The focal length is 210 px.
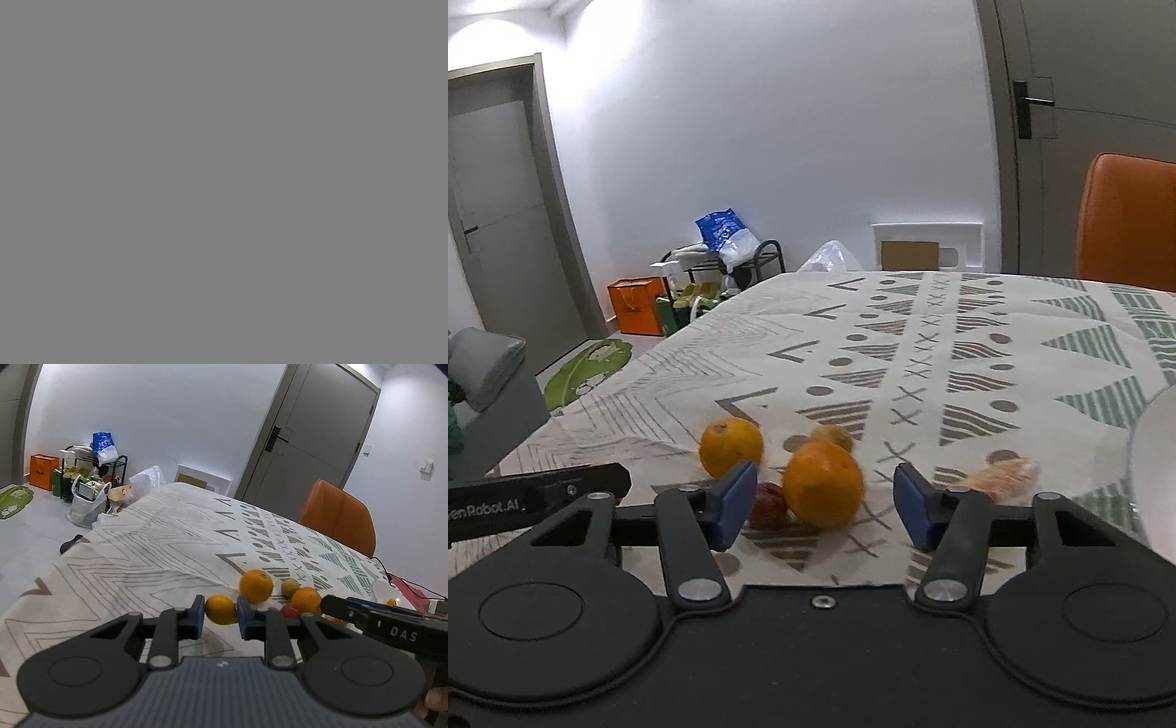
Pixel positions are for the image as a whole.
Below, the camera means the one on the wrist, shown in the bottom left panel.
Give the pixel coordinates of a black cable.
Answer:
(383, 566)

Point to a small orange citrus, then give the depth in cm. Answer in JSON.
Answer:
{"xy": [221, 609], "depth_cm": 13.1}

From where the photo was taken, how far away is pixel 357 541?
0.838m

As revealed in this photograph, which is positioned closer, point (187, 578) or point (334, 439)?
point (187, 578)

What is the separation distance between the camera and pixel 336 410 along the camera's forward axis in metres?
1.289

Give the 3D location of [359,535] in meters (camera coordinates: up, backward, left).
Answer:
(0.074, -0.834, -0.652)

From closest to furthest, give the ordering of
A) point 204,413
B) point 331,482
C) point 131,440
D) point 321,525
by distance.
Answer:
point 321,525 < point 204,413 < point 131,440 < point 331,482

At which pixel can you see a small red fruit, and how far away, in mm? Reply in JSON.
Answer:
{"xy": [289, 612], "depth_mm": 208}

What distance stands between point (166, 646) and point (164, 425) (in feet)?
5.884

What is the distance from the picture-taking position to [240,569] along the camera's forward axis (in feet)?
0.887

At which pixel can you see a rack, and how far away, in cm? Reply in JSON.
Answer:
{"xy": [120, 464], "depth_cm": 151.7}

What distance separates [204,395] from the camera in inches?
51.64

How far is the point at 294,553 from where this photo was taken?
371mm

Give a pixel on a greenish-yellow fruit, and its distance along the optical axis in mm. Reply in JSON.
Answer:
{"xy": [290, 587], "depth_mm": 252}

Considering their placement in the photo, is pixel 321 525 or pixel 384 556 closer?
pixel 321 525

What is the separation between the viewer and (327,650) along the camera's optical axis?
0.060 meters

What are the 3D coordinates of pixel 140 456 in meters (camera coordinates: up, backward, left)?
(0.814, -1.568, 0.703)

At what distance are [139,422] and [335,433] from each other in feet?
5.523

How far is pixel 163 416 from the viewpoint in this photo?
140.2cm

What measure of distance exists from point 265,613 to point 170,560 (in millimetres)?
159

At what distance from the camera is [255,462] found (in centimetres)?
158.3

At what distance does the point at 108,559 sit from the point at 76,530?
1.462m
